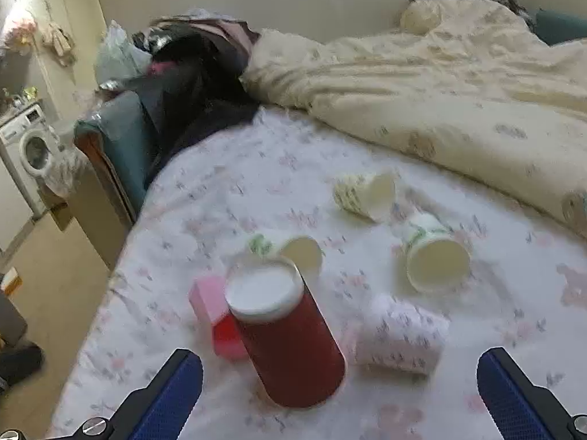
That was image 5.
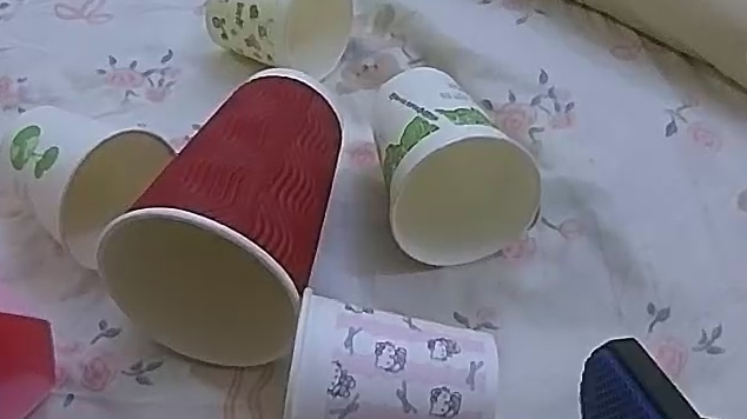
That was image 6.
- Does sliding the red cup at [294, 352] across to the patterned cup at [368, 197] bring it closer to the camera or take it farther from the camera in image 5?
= farther
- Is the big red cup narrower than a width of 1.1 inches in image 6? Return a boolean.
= false
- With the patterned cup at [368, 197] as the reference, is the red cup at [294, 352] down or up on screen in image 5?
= down
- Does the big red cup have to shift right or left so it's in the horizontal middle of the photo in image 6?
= right
